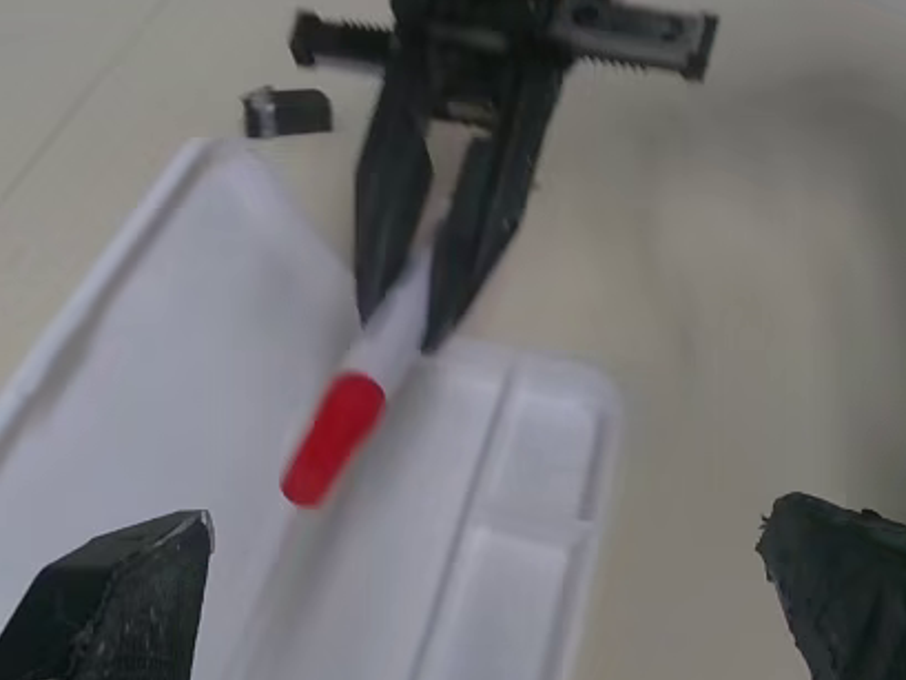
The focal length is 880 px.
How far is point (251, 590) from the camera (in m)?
0.25
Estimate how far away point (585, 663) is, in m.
0.25
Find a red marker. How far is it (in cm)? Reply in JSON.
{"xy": [373, 368], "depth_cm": 20.2}
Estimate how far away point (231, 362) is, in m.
0.25
